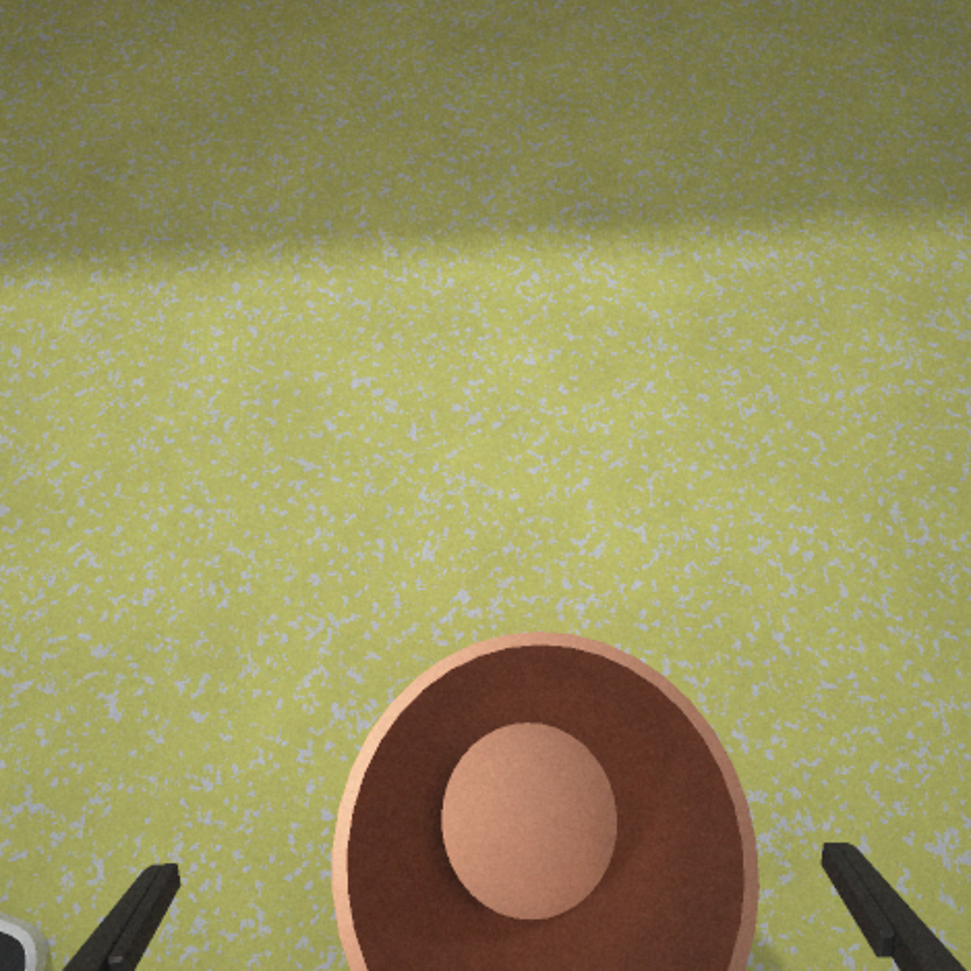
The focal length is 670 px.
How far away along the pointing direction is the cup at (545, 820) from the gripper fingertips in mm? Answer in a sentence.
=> The cup at (545, 820) lies ahead of the gripper tips, along the gripper axis, by 87 mm.
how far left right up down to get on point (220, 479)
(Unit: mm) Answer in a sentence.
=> Aligning the claw with point (220, 479) in the tool frame takes 108 mm left and 26 mm up.
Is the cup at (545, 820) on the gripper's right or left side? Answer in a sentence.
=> To line up with the cup at (545, 820), the gripper must shift right.
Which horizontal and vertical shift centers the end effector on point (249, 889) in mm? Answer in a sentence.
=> For the TCP to aim directly at point (249, 889), the required in-plane correction is 77 mm left and 85 mm down.
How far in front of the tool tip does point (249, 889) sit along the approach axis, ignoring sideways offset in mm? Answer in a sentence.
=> The approach-axis offset between the TCP and point (249, 889) is 80 mm.
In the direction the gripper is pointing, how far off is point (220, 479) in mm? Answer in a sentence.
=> Counting only the direction the gripper points, point (220, 479) is ahead of the jaw tips by 163 mm.
